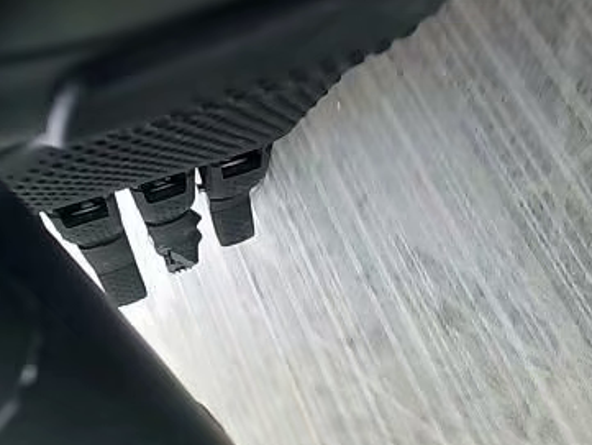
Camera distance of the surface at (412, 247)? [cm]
About 68.0 cm
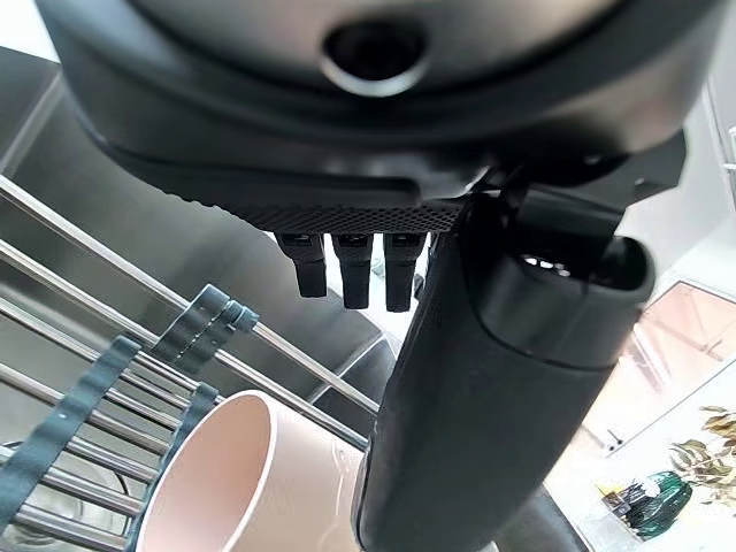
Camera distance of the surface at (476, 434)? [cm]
About 6.8 cm
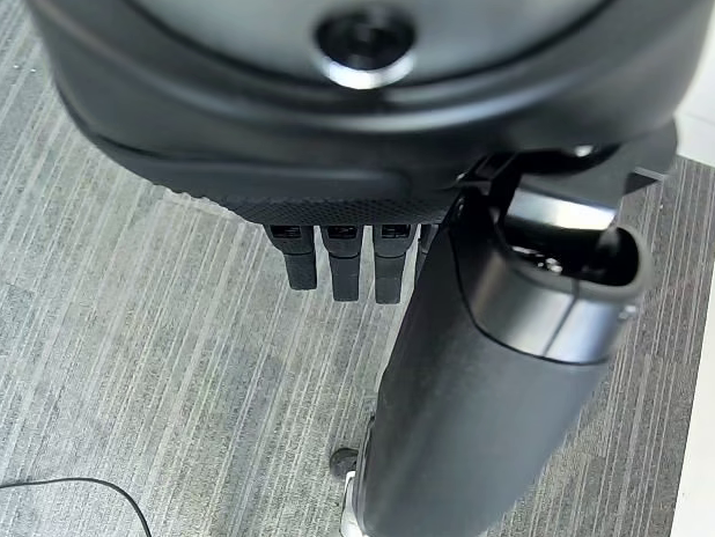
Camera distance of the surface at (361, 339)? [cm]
About 62.8 cm
